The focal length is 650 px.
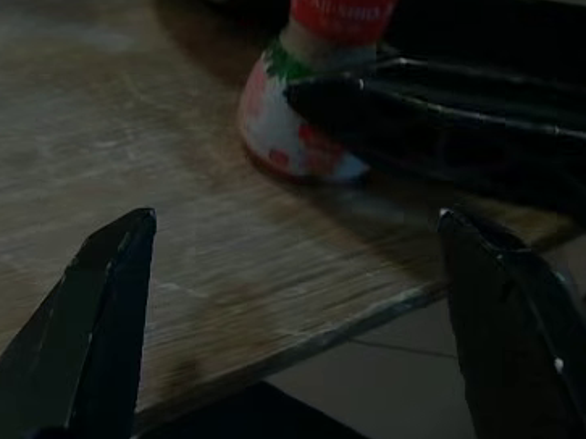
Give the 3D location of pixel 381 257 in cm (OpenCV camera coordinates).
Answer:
(2.3, 1.0, 17.0)

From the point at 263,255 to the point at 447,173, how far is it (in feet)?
0.160

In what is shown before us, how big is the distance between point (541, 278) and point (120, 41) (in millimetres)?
170

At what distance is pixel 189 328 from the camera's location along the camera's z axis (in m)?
0.144

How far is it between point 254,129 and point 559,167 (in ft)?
0.257

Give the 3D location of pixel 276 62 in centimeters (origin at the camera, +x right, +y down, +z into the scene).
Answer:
(-0.4, -4.1, 16.6)

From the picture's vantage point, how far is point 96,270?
8.4cm

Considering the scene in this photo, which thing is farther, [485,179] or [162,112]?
[162,112]

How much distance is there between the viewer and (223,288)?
154 millimetres

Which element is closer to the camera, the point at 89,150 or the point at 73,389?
the point at 73,389

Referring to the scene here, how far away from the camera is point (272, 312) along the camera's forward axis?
0.499 feet

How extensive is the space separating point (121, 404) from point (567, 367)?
5.4 centimetres

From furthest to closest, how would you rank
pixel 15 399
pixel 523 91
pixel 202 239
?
1. pixel 202 239
2. pixel 523 91
3. pixel 15 399

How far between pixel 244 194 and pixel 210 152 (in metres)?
0.019

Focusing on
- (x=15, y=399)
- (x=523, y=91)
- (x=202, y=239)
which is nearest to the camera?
(x=15, y=399)

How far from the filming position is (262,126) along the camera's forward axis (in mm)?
173

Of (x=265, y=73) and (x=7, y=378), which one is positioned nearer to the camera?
(x=7, y=378)

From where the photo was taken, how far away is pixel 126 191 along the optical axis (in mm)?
168

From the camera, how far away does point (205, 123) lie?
0.192 metres

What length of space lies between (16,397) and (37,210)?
0.098 m

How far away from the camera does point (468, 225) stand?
0.333 feet

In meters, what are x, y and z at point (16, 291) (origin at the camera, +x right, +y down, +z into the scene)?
(-0.061, 0.016, 0.142)

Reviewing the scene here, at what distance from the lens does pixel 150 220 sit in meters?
0.106
